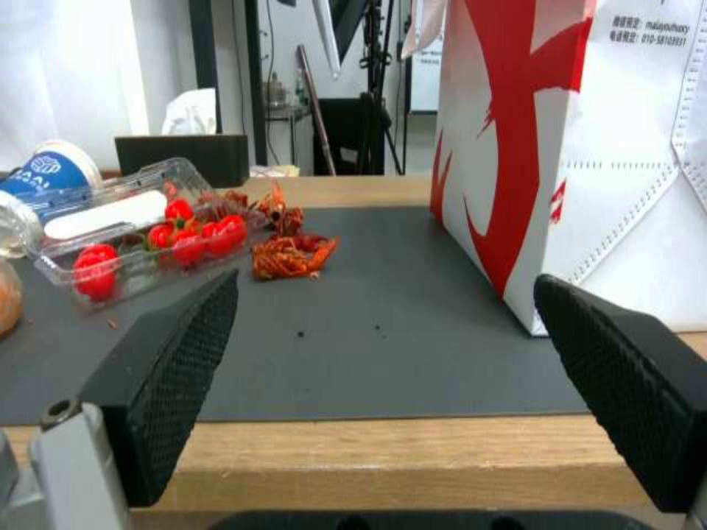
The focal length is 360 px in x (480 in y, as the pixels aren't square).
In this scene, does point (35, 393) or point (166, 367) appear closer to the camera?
point (166, 367)

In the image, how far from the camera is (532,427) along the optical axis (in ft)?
0.66

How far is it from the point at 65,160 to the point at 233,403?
0.41m

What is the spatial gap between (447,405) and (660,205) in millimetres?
179

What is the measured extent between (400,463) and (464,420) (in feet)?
0.16

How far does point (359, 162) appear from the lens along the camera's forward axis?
7.910 feet

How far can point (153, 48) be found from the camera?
0.76 metres

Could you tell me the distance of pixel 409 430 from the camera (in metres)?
0.20

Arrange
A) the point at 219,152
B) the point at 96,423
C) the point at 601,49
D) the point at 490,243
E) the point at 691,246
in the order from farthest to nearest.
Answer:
1. the point at 219,152
2. the point at 490,243
3. the point at 691,246
4. the point at 601,49
5. the point at 96,423

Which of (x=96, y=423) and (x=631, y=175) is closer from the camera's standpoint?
(x=96, y=423)

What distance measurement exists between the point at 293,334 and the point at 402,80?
98.43 inches

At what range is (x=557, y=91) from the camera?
230mm

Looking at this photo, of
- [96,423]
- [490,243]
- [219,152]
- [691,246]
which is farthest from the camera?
[219,152]

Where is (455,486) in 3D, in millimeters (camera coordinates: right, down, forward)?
(52, 86, 181)

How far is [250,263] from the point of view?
38.6 centimetres

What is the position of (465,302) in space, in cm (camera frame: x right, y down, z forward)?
(10.0, 2.5, 31.6)

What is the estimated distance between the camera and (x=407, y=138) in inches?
107.34

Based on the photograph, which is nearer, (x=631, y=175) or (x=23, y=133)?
(x=631, y=175)

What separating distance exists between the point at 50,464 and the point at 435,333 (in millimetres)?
248

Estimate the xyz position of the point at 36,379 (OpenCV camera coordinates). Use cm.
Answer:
(-21.7, 5.8, 23.8)

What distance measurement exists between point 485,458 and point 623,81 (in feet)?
0.63

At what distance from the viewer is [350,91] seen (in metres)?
2.64

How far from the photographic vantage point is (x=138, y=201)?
45.2 cm
